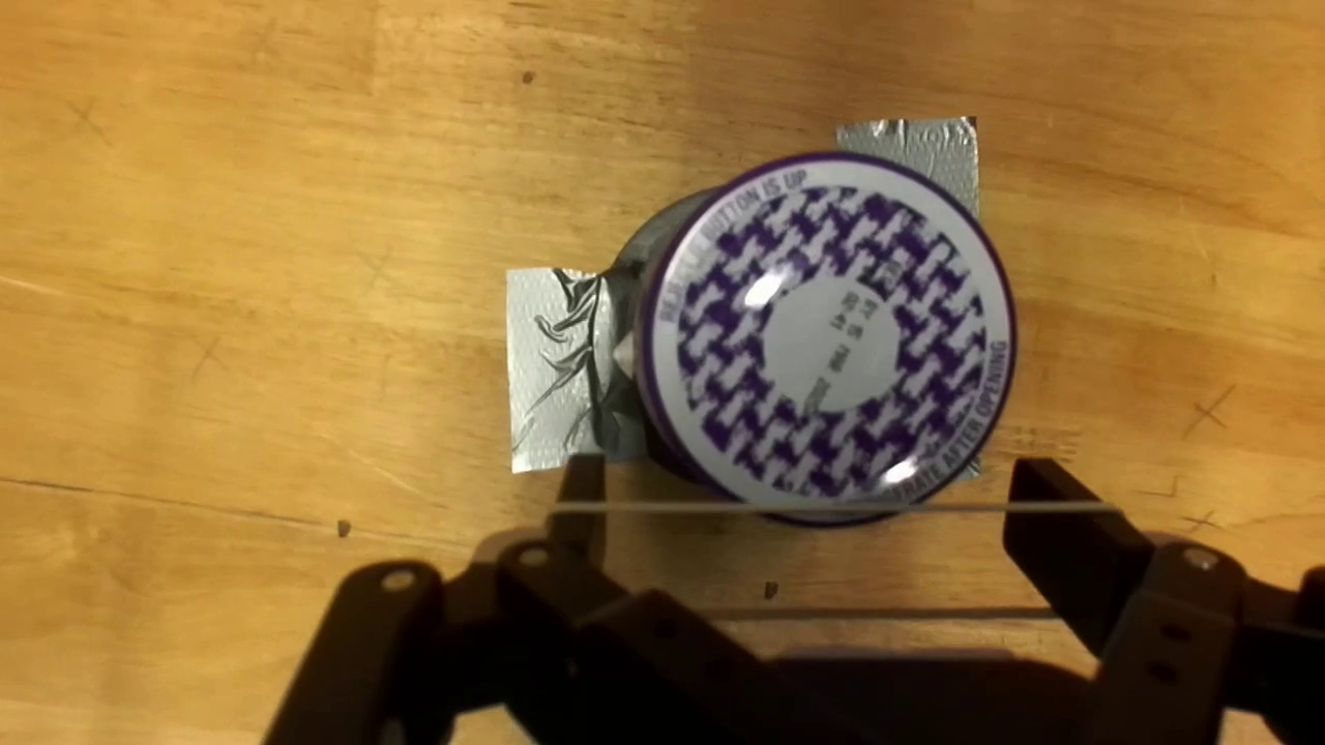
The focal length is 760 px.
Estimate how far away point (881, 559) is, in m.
0.276
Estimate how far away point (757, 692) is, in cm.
7.9
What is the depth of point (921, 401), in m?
0.135
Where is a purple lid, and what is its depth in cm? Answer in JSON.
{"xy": [825, 327], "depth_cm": 13.4}
